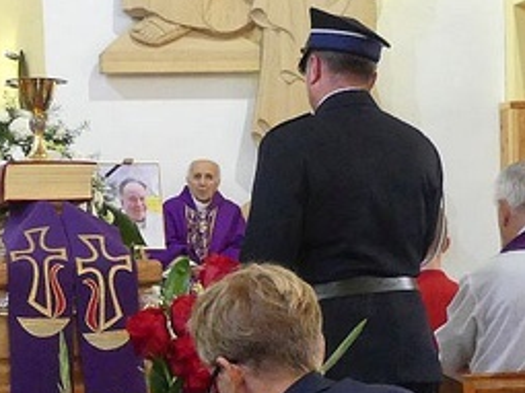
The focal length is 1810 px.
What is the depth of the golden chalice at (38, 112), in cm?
587.1
